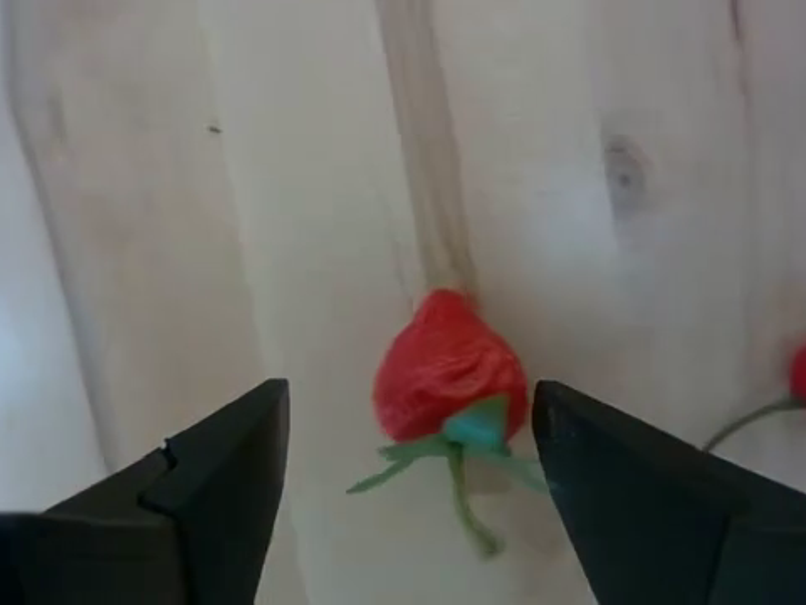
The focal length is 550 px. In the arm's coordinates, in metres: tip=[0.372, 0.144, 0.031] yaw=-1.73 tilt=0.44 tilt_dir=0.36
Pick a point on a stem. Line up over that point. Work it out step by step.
Stem: pixel (790, 404)
Spot straight below the gripper: (414, 401)
Offset right in the image ≈ 0.078 m
Offset up in the image ≈ -0.003 m
Image right, in the arm's axes = (cos(yaw), sin(yaw)) = (cos(-1.73), sin(-1.73)) = (-0.159, -0.987)
Image up, in the arm's axes = (-sin(yaw), cos(yaw)) = (0.987, -0.159)
Move = offset right × image right + offset up × image up = 0.078 × (-0.159, -0.987) + (-0.003) × (0.987, -0.159) = (-0.015, -0.077) m
New position = tip + move = (0.372, 0.144) + (-0.015, -0.077) = (0.357, 0.067) m
Distance to move = √((-0.015)² + (-0.077)²) = 0.078 m
Lined up to begin with (within 0.02 m)? 0.078 ≥ 0.02, so no
